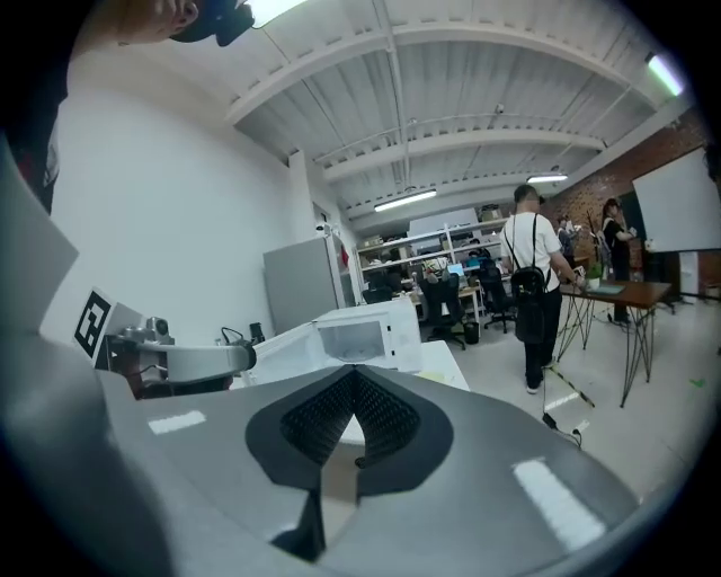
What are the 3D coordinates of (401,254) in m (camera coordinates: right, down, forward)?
(0.944, -0.644, 3.758)

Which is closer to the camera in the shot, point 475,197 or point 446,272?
point 446,272

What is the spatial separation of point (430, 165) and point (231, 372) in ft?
11.70

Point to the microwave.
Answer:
[367, 334]

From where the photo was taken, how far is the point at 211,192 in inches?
34.25

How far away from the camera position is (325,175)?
229.3 centimetres

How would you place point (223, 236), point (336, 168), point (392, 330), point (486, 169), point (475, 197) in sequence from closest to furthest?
point (392, 330) → point (223, 236) → point (336, 168) → point (486, 169) → point (475, 197)

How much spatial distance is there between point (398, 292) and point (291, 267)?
8.032 feet

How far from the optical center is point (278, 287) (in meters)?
1.15

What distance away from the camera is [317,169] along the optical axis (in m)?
2.11

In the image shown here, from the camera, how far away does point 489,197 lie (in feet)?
10.51

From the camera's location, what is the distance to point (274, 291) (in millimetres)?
1158

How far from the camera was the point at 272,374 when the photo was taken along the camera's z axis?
18.08 inches

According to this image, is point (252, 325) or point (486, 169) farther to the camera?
point (486, 169)

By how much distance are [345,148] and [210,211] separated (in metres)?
1.85

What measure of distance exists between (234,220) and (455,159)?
3427 millimetres

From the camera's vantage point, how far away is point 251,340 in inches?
40.09

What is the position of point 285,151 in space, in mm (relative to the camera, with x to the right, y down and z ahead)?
(-946, -1671, 1757)
